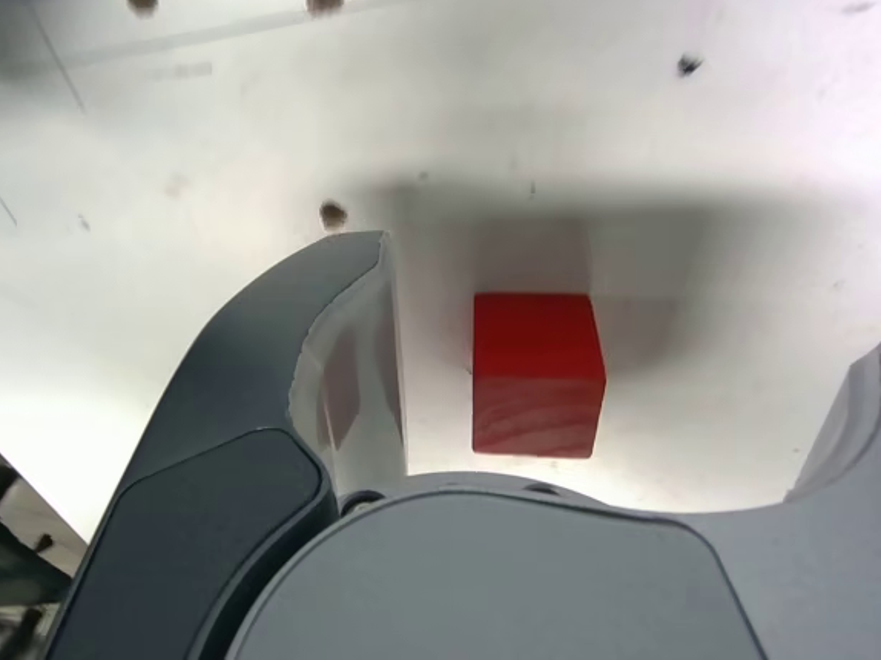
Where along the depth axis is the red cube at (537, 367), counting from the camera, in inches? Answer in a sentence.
Measured from the camera, the red cube at (537, 367) is 7.1 inches away.
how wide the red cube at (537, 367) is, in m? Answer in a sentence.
The physical width of the red cube at (537, 367) comes out to 0.038 meters.
